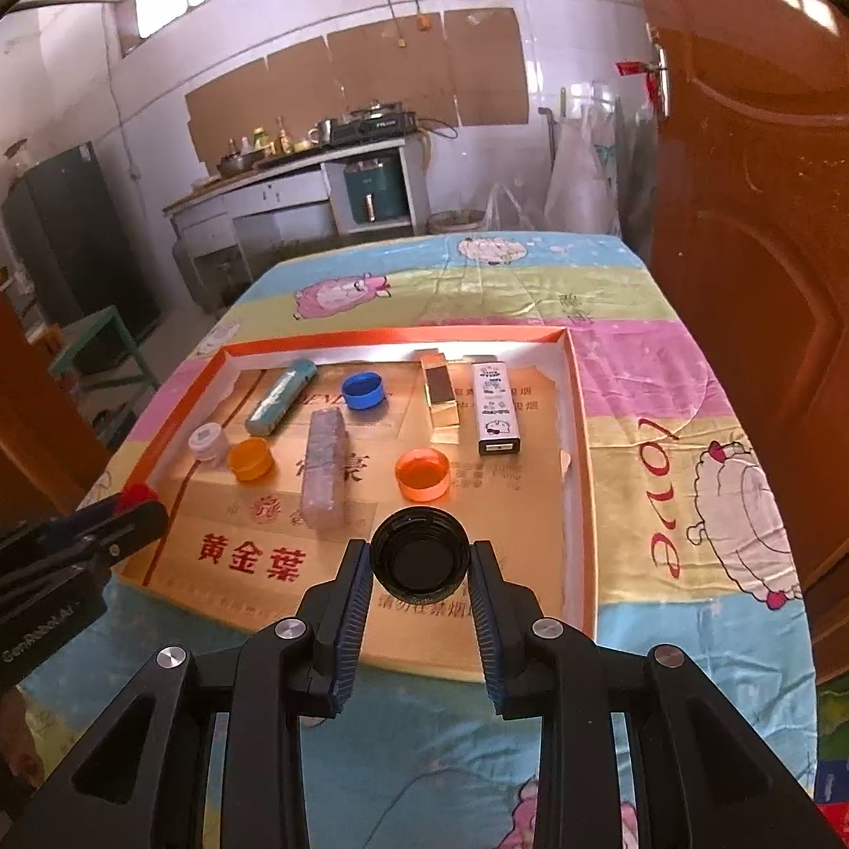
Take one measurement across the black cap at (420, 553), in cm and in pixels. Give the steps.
True span: about 3.1 cm
Endpoints: (420, 506), (420, 605)
Apparent span = 605 - 506 = 99 px
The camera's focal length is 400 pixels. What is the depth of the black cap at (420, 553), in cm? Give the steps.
Distance from the camera = focal length * true span / apparent span = 400 * 3.1 / 99 = 12.5 cm
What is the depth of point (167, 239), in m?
1.982
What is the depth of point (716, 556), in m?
0.170
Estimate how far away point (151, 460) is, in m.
0.257
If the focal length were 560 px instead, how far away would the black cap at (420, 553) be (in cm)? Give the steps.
Distance from the camera = focal length * true span / apparent span = 560 * 3.1 / 99 = 17.5 cm
